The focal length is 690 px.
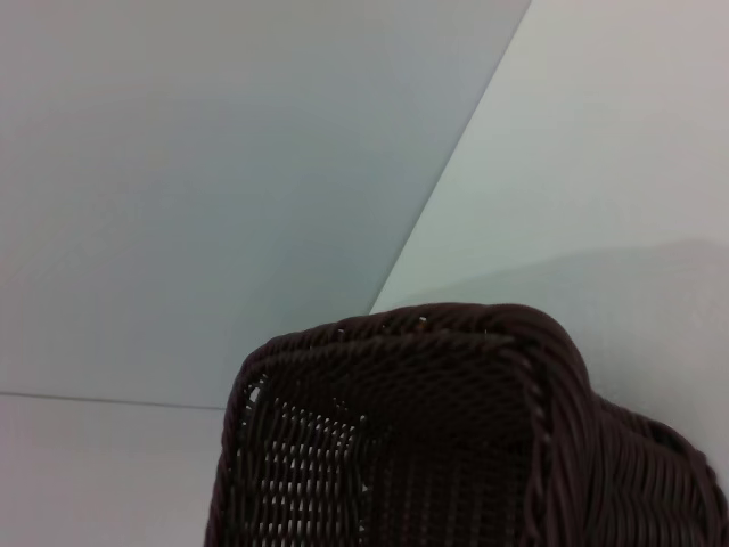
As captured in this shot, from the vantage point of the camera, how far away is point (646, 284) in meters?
0.282

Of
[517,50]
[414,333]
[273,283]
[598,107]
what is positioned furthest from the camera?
[273,283]

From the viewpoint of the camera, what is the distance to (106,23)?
33.4cm

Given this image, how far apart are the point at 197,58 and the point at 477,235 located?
0.179 metres

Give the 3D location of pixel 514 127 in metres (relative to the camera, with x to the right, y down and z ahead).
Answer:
(0.078, -0.082, 0.382)

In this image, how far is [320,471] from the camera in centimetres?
42.5

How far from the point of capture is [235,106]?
378 millimetres

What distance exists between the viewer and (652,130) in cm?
29.4

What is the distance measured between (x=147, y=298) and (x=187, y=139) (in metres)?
0.112

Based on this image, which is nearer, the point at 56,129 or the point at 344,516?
the point at 56,129

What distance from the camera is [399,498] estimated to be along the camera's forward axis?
1.299 ft

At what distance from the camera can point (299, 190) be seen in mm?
421

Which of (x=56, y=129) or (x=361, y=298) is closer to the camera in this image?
(x=56, y=129)

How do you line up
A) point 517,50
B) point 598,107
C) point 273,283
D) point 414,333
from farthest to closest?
1. point 273,283
2. point 517,50
3. point 598,107
4. point 414,333

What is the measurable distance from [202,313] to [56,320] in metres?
0.086

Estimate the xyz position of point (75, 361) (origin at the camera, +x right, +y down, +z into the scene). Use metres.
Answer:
(-0.191, 0.056, 0.448)

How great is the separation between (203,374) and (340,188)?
16.9 cm

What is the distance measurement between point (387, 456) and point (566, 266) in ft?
0.551

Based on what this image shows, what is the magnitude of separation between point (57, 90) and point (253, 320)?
192mm

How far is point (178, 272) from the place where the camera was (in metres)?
0.431

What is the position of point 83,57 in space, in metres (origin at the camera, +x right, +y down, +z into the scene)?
(-0.141, -0.106, 0.340)

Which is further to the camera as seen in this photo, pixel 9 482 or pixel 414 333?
pixel 9 482

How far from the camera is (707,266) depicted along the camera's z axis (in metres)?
0.259
